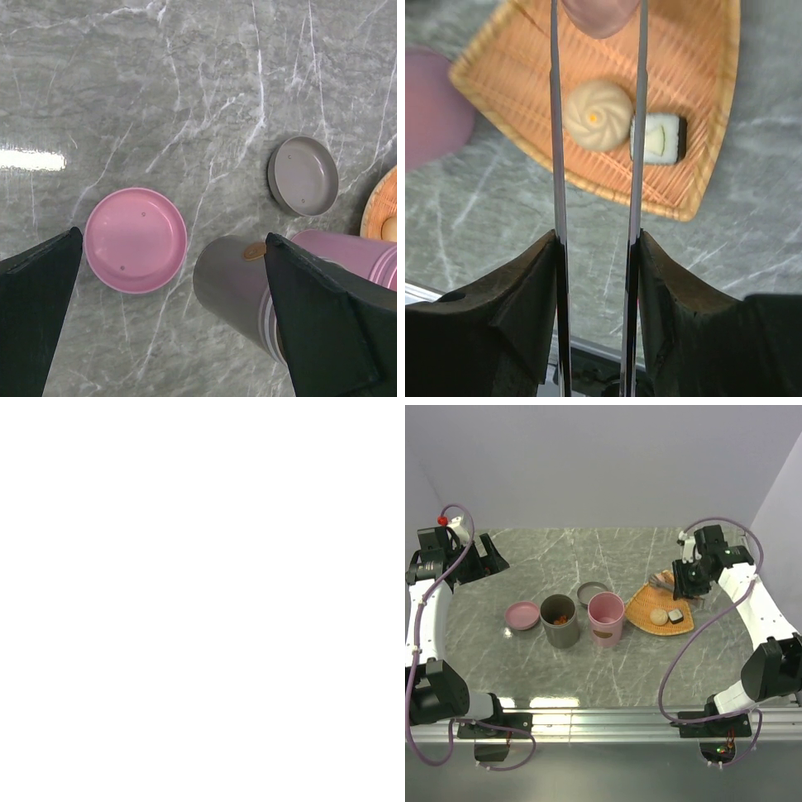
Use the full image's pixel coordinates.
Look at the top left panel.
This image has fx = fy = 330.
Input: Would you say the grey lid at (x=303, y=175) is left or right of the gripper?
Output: Right, no doubt.
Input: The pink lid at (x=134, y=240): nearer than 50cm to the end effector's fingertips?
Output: yes
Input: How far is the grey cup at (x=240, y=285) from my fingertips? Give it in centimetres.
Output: roughly 19.0cm
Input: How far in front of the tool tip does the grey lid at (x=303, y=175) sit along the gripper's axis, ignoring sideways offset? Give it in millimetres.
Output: Estimated 240mm.
